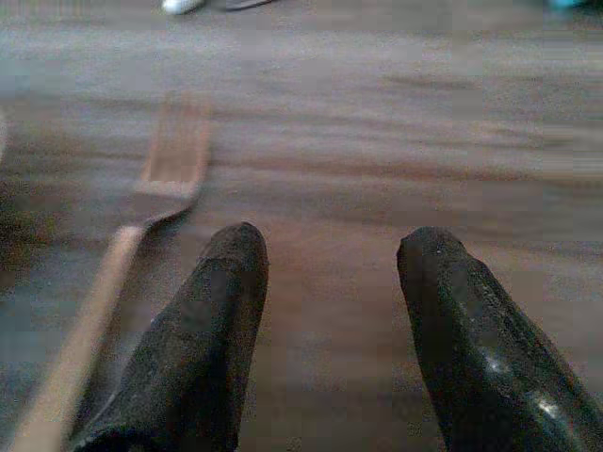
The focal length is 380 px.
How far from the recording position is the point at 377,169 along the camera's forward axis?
0.491ft

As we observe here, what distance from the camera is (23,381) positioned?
0.09 m

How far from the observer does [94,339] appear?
0.10m

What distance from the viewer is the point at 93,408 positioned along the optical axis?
0.09m

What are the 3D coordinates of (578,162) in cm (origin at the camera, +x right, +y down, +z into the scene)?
(11.1, -2.3, 15.2)

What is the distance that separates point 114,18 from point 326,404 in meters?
0.27

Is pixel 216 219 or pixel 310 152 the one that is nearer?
pixel 216 219

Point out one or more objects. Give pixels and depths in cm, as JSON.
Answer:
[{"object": "fork", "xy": [152, 208], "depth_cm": 13.3}]

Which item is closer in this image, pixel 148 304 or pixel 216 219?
pixel 148 304

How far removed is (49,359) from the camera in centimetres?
9.7

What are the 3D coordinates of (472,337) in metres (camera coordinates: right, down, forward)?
(0.027, 0.019, 0.060)

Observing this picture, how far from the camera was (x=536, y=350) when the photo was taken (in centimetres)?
5.9

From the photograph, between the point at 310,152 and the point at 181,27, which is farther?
the point at 181,27

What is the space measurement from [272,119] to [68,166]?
85mm

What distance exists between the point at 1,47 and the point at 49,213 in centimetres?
15.3

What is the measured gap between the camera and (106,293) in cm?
11.0

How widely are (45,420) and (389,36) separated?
24.3 centimetres

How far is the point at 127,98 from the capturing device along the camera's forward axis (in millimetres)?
182
